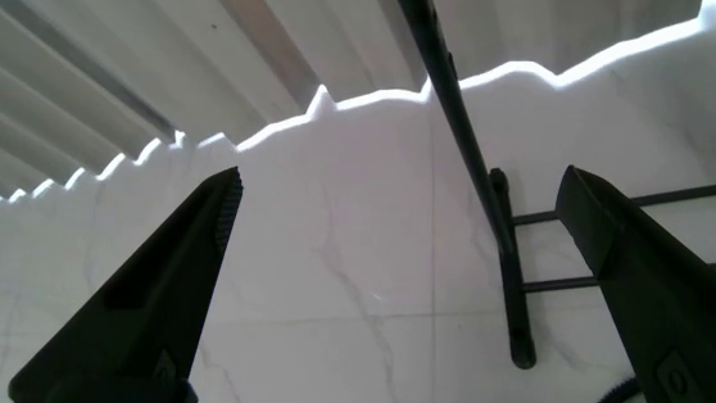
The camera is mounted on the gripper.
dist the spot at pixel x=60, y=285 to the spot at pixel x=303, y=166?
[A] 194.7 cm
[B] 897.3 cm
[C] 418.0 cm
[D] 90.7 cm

D

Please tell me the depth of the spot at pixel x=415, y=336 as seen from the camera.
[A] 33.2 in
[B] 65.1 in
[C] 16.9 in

A

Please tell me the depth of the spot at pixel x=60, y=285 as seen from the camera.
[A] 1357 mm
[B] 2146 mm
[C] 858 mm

A

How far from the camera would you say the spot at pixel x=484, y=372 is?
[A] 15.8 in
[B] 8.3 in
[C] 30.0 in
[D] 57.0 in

C

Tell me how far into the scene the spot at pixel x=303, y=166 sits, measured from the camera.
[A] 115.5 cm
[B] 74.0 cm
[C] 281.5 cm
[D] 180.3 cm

A

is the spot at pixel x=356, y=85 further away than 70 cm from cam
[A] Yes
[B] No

A

